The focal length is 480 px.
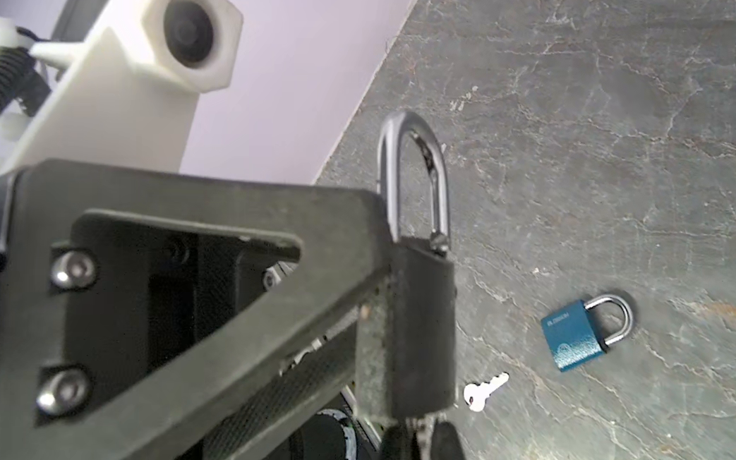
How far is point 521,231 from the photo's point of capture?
1.296ft

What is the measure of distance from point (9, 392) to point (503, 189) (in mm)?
379

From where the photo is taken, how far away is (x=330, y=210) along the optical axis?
8.9 centimetres

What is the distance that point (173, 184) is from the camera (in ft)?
0.330

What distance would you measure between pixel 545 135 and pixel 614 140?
2.37 inches

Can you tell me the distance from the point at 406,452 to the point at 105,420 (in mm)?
52

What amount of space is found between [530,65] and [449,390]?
0.395m

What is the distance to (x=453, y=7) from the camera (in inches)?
20.52

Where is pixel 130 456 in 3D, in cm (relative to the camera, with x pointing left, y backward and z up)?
(4.0, -8.9, -3.5)

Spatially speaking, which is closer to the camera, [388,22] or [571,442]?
[571,442]

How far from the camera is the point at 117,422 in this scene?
0.297 ft

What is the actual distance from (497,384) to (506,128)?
0.692ft

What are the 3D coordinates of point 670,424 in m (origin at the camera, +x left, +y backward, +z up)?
(-0.190, -0.292, -0.113)

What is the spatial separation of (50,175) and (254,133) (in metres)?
0.506

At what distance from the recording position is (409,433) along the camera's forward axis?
0.090 metres

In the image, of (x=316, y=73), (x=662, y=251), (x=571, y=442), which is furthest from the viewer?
(x=316, y=73)

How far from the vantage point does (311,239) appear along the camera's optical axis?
89 mm

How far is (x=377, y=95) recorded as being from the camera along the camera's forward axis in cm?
58.4

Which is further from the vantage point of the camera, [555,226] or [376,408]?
[555,226]

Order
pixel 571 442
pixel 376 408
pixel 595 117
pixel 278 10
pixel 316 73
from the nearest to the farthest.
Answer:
pixel 376 408 < pixel 571 442 < pixel 595 117 < pixel 278 10 < pixel 316 73

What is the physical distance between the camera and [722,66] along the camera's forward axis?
0.306 m

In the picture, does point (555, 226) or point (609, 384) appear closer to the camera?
point (609, 384)

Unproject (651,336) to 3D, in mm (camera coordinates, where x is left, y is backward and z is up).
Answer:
(-191, -308, -66)
